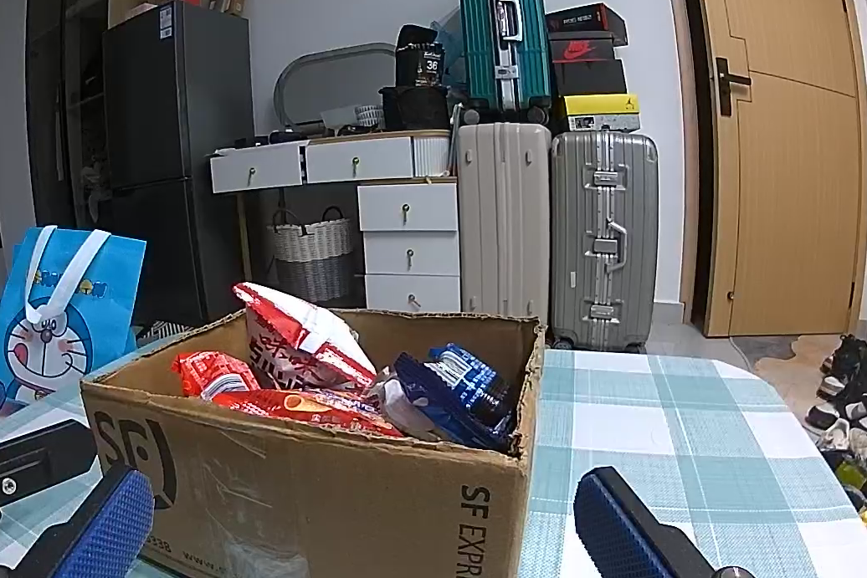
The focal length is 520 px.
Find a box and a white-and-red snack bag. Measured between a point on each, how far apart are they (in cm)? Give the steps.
Box: pixel (379, 540), depth ≈ 16.4 cm
White-and-red snack bag: pixel (300, 344), depth ≈ 27.5 cm
Gap across the image ≈ 7.5 cm
Depth gap = 27.5 - 16.4 = 11.1 cm
Total distance = √(gap across the image² + depth gap²) = √(7.5² + 11.1²) = 13.4 cm
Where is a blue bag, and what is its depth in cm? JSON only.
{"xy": [63, 318], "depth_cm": 58.9}
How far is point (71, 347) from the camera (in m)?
0.595
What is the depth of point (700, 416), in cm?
35.3
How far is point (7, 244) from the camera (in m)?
2.669
